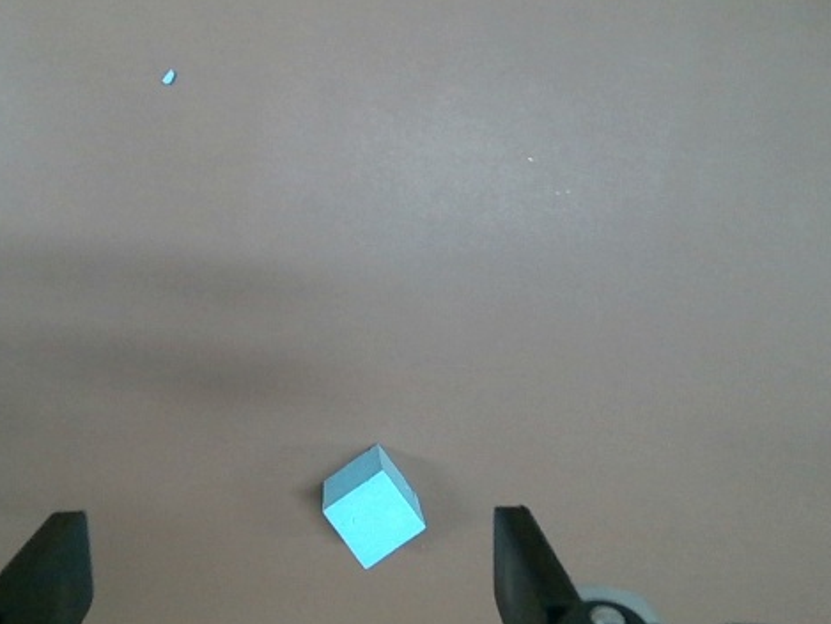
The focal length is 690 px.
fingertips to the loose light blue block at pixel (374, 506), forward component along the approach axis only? 0.347 m forward.
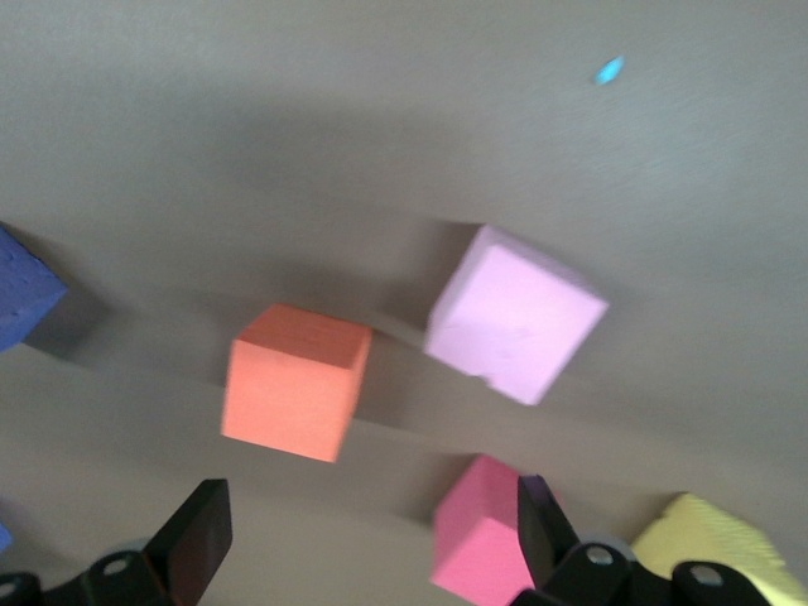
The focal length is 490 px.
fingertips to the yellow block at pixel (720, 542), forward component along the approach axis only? 0.108 m forward.
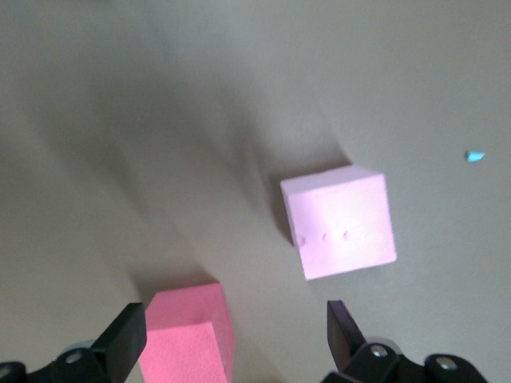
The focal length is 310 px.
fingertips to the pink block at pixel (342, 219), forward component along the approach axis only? 0.039 m forward.
